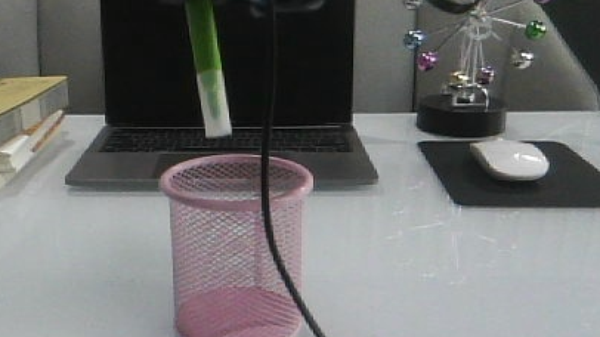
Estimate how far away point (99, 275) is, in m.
0.538
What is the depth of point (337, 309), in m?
0.490
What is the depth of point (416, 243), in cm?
59.1
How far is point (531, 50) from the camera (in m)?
1.059
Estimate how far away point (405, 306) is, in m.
0.490
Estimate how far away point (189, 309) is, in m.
0.430
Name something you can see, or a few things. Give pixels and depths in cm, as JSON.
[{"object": "middle cream book", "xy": [6, 158], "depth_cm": 69.7}, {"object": "white computer mouse", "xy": [501, 158], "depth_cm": 70.3}]
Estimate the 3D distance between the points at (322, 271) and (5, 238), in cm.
26.6
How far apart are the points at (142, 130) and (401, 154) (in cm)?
30.8
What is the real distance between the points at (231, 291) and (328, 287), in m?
0.128
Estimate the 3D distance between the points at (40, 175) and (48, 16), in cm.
59.8
